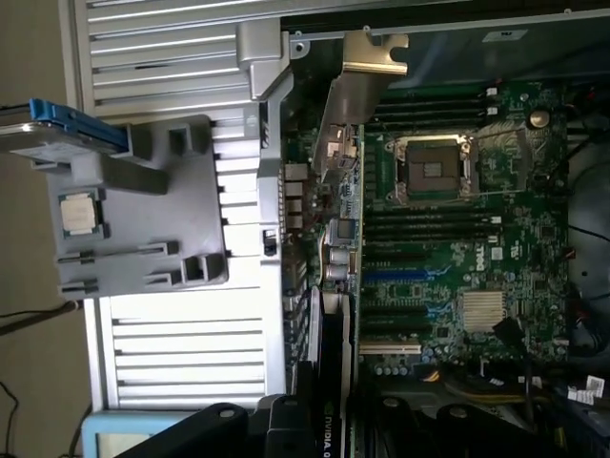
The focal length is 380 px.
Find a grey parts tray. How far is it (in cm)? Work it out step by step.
Location: (138, 224)
Endpoints: (52, 219), (217, 199)
Span in pixels = sqrt((217 - 52)**2 + (219 - 199)**2) = 166 px
True span ~ 21.5 cm
Distance = focal length * true span / span in pixels = 380 * 21.5 / 166 = 49.2 cm
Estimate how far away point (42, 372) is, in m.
1.439
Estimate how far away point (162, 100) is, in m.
0.464
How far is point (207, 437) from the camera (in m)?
0.087
